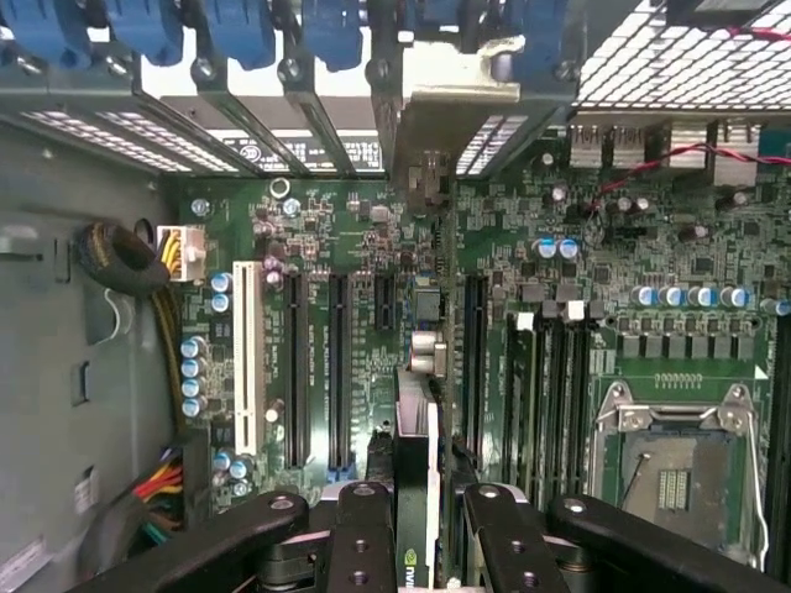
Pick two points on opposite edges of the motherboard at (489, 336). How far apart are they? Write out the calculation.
Real size: about 27.6 cm
Opposite edges: (183, 307), (776, 364)
Size in pixels = sqrt((776 - 183)^2 + (364 - 307)^2) = 596 px
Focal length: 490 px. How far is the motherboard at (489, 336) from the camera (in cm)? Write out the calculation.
Distance from the camera = focal length * real size / size in pixels = 490 * 27.6 / 596 = 22.7 cm
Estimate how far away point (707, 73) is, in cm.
14.4
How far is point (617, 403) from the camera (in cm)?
22.4
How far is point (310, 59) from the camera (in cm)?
10.9
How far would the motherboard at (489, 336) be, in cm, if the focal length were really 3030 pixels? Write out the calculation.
Distance from the camera = focal length * real size / size in pixels = 3030 * 27.6 / 596 = 140.3 cm
